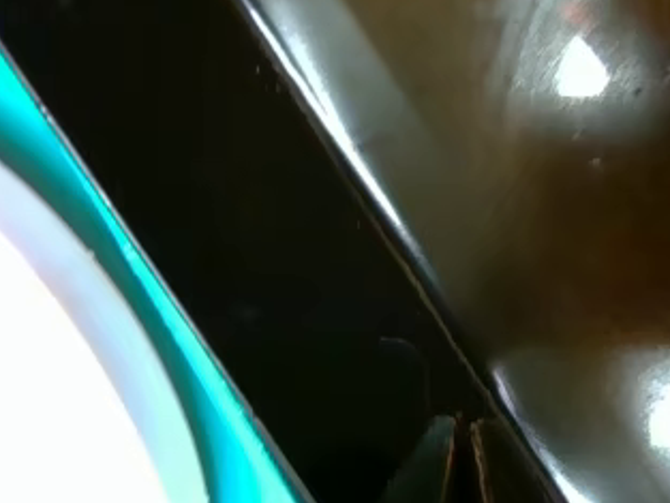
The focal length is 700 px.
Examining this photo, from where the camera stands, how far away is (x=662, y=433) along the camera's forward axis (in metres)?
0.11

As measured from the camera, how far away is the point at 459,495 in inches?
3.01

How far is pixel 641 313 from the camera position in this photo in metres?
0.10

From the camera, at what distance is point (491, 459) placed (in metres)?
0.08

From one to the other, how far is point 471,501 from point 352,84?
0.211 feet

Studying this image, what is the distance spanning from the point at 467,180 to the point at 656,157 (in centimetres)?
2.9

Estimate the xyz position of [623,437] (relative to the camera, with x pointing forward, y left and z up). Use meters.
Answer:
(0.109, -0.047, -0.031)

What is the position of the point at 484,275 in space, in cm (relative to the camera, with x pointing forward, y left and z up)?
(11.0, -2.4, -0.4)

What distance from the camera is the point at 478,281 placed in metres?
0.11

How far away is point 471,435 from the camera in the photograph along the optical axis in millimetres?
87

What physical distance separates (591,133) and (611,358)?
36 mm

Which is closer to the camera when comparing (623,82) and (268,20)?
(623,82)

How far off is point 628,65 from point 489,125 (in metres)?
0.02

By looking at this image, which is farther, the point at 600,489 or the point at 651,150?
the point at 600,489

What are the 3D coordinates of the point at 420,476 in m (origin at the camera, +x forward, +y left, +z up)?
(0.076, -0.009, -0.024)

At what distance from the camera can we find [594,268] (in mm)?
102

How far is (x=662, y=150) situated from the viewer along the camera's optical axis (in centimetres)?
9.1

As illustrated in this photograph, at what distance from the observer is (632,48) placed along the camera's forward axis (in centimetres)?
8.8
